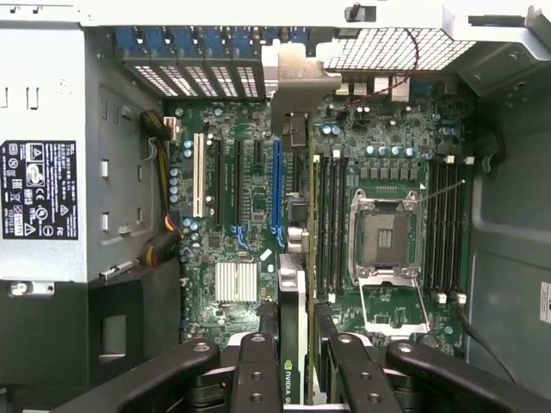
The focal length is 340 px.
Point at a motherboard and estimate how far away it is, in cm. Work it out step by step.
Position in the image: (391, 163)
Edge pixels: (172, 209), (468, 218)
Apparent size = sqrt((468 - 172)^2 + (218 - 209)^2) = 296 px
True size ≈ 31.5 cm
Distance = focal length * true size / apparent size = 340 * 31.5 / 296 = 36.2 cm
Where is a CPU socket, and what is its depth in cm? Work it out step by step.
Position in the image: (385, 238)
Edge pixels: (383, 281), (386, 199)
Apparent size = sqrt((386 - 383)^2 + (281 - 199)^2) = 82 px
True size ≈ 8.7 cm
Distance = focal length * true size / apparent size = 340 * 8.7 / 82 = 36.1 cm
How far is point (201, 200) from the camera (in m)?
0.348
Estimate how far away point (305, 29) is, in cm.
22.8
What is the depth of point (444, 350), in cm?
36.6
